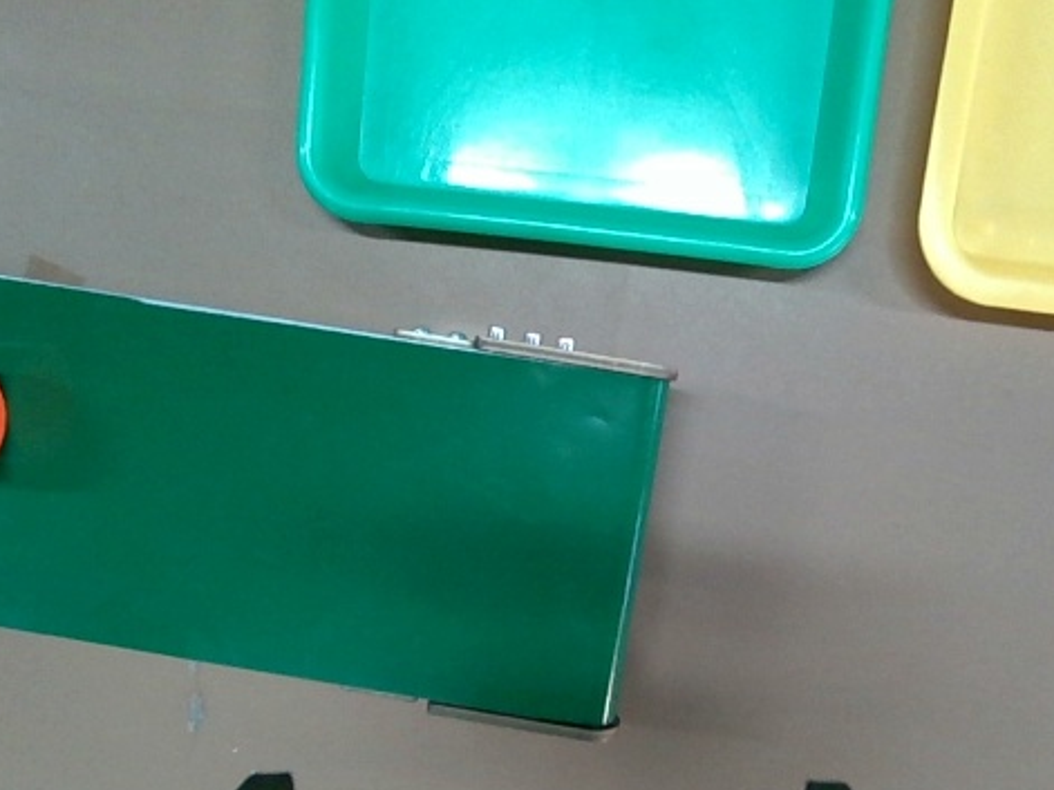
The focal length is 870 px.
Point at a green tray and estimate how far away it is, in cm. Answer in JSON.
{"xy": [632, 97], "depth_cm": 39.7}
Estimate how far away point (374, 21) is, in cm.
39.7
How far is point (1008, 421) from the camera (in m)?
0.409
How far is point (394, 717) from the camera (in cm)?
44.3
